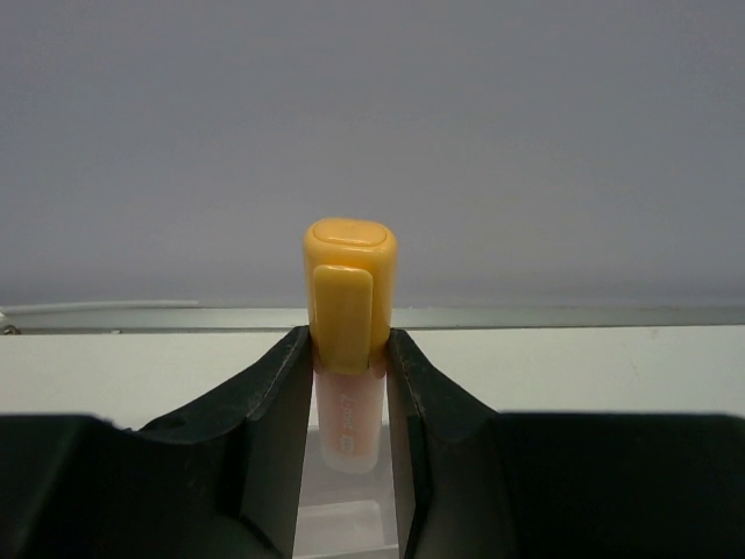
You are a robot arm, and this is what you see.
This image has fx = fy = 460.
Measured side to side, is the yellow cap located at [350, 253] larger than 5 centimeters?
Nope.
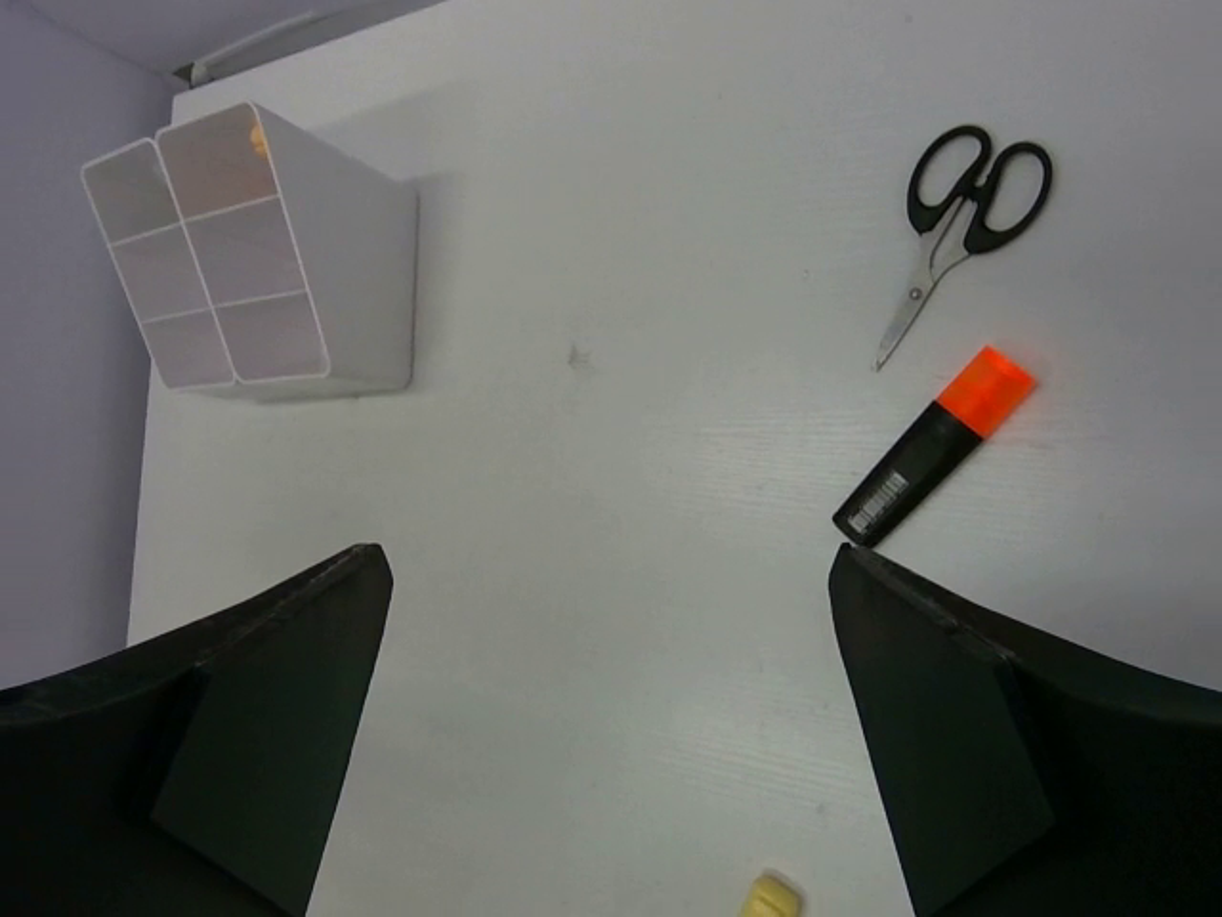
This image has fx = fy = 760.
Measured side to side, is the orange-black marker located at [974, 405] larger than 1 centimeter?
Yep.
